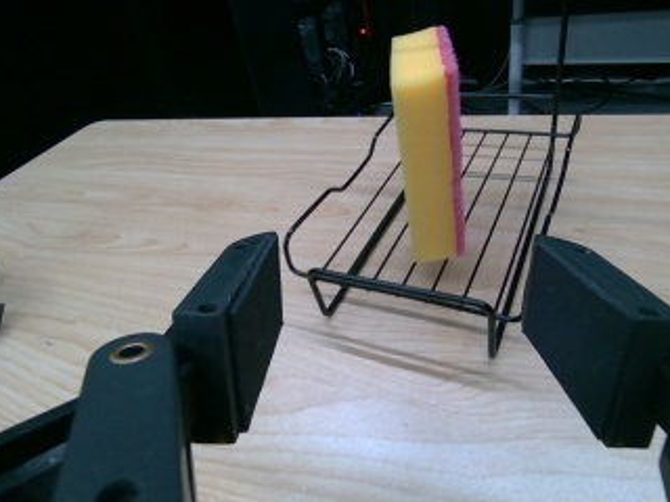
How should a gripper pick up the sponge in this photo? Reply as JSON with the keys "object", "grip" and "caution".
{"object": "sponge", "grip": "close the jaws gently on two opposite sides and lift straight up", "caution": "avoid squeezing it too hard or knocking the rack"}

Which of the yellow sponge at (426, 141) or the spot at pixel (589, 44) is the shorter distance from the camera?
Of the yellow sponge at (426, 141) and the spot at pixel (589, 44), the one in front from the camera's view is the yellow sponge at (426, 141).

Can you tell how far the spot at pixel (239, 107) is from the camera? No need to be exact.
Along the camera's viewing axis, the spot at pixel (239, 107) is 65 inches out.

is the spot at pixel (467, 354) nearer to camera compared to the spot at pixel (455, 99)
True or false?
false

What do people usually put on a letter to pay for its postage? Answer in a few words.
A postage stamp

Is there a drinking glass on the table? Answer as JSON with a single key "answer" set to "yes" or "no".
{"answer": "no"}

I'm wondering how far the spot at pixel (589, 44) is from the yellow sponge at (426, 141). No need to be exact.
A string stretched from the yellow sponge at (426, 141) to the spot at pixel (589, 44) would measure 57 inches.

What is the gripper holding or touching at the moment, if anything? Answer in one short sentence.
The gripper is open and isn't holding anything.

